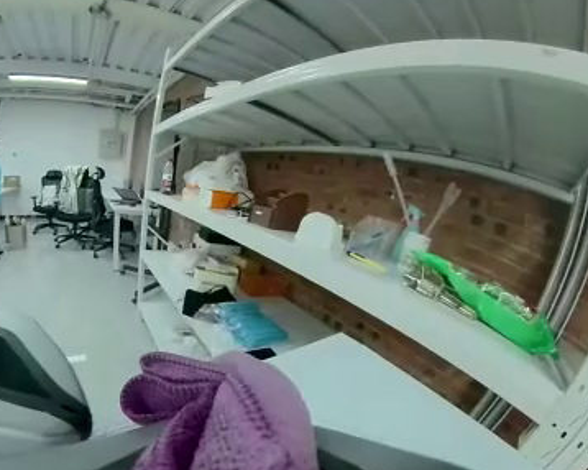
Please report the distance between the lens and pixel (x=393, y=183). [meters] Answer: 1.10
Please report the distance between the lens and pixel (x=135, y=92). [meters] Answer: 3.93
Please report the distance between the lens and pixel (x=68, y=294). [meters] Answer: 1.62
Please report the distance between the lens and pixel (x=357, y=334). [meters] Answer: 1.14
